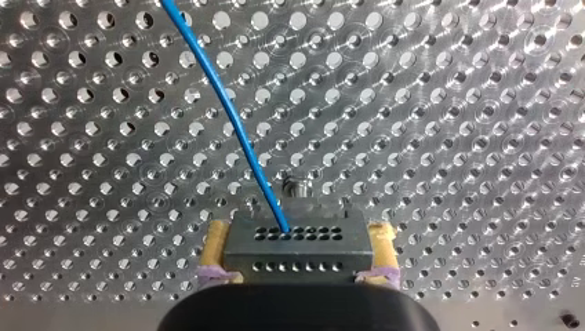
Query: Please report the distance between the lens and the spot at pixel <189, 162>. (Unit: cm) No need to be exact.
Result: About 26cm.
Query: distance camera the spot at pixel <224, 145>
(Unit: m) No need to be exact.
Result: I'd say 0.25m.
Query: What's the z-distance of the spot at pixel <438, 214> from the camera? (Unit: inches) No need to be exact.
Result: It's roughly 11in from the lens.
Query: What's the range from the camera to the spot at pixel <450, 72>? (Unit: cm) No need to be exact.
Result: The spot at pixel <450, 72> sits about 24cm away.
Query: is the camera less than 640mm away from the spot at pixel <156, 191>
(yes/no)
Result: yes
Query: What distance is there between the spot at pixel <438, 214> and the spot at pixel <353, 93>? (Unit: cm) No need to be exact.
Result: About 10cm apart.
